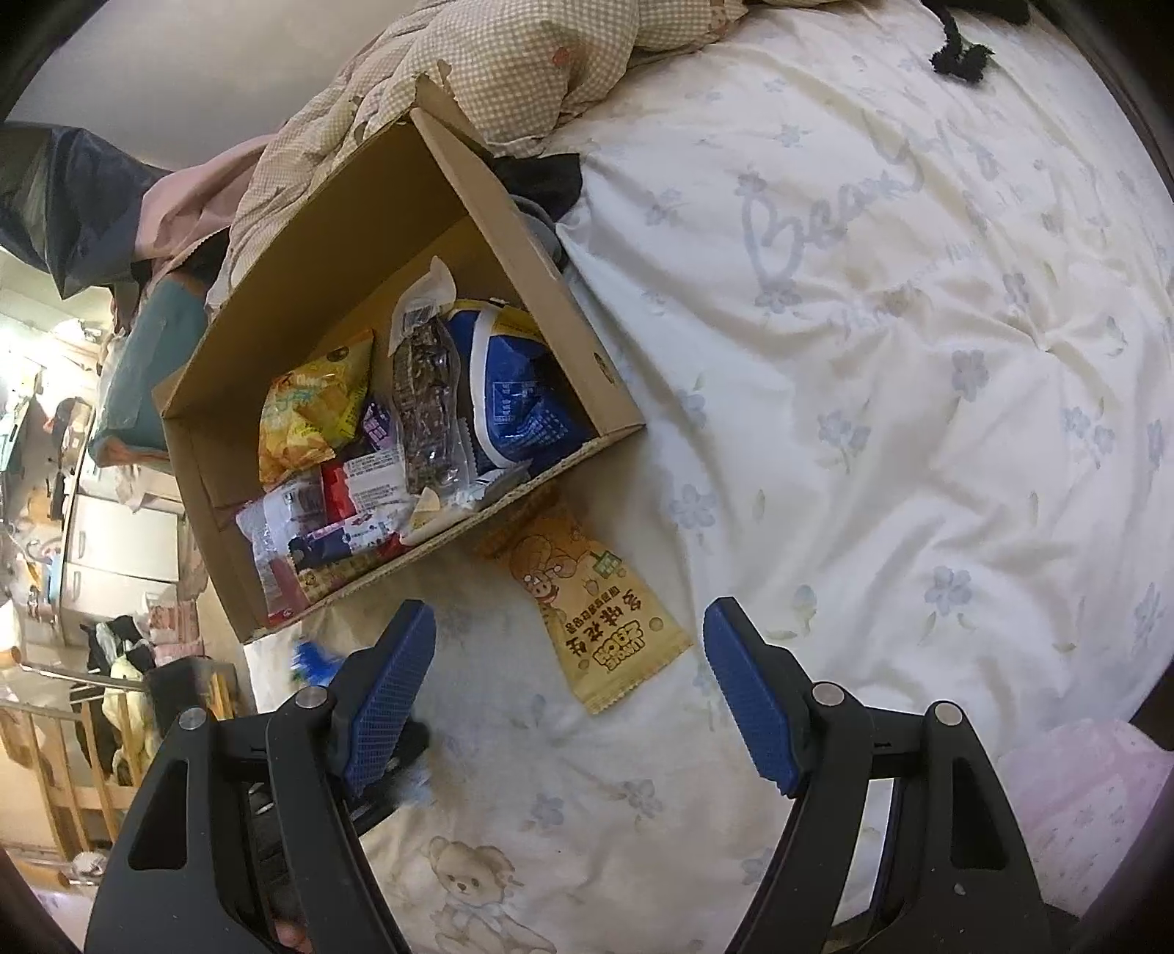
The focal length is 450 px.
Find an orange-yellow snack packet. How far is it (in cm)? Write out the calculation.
Position in the image: (587, 609)
Endpoints: (520, 527), (645, 681)
Size in pixels = sqrt((645 - 520)^2 + (681 - 527)^2) = 198 px
True size: about 9.6 cm
Distance = focal length * true size / size in pixels = 450 * 9.6 / 198 = 21.8 cm
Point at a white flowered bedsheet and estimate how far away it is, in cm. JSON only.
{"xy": [880, 366], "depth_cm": 16.0}
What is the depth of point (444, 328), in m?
0.225
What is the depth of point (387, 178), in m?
0.182
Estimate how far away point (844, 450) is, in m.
0.167
